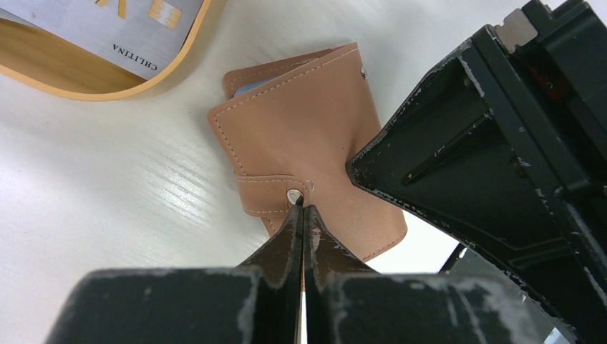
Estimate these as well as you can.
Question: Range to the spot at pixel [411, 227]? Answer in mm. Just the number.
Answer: 196

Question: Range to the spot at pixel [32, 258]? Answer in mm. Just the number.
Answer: 149

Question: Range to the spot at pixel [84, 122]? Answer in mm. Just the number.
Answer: 143

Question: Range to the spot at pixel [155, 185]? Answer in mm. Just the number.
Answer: 156

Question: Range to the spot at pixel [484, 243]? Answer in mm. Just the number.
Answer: 97

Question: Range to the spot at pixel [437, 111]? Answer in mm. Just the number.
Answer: 109

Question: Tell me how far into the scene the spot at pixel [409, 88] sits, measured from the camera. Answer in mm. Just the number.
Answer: 178

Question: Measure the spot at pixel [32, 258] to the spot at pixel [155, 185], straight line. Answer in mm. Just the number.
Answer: 67

